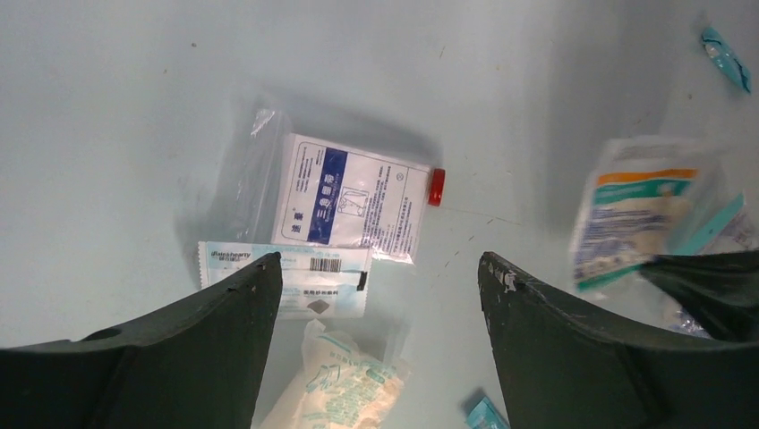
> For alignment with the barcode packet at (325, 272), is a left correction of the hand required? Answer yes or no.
Yes
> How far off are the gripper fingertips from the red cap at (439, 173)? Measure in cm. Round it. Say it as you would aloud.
Thirteen centimetres
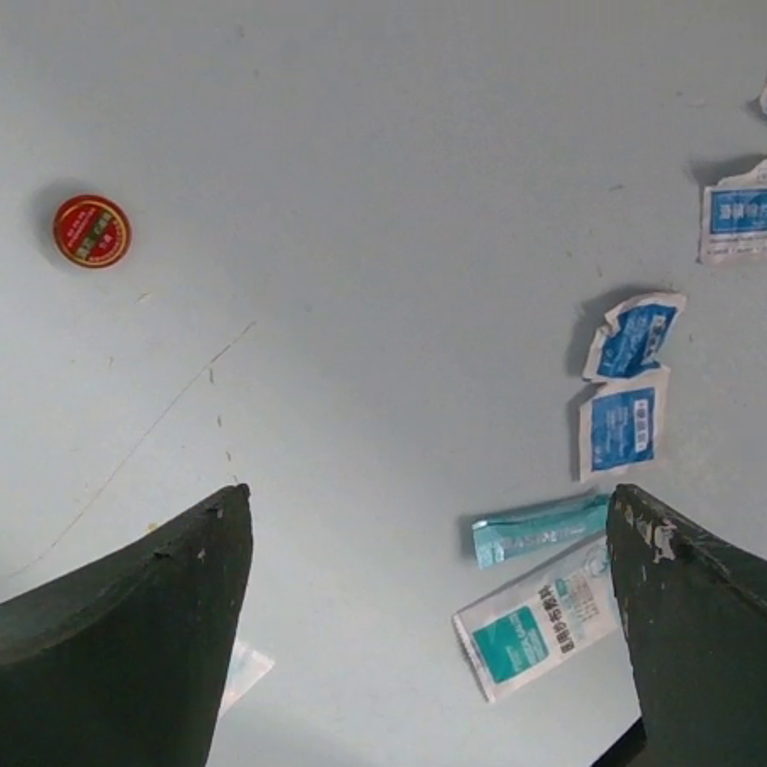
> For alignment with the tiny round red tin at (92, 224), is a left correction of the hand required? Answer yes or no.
Yes
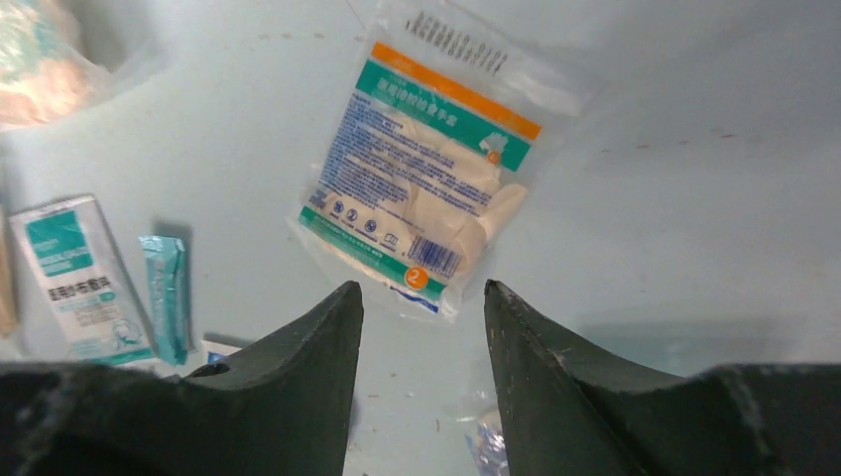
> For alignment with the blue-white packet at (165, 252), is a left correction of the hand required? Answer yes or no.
Yes
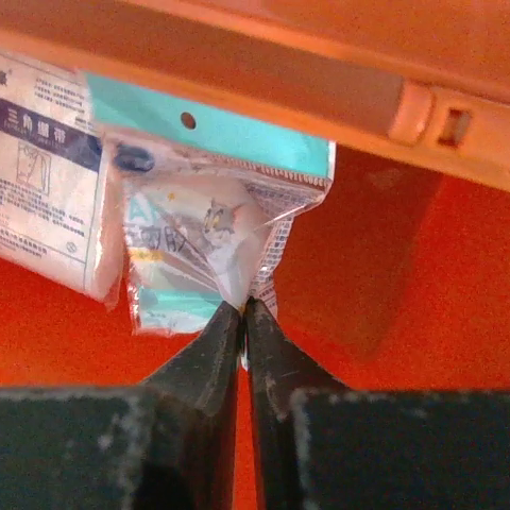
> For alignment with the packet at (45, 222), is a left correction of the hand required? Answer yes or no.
Yes
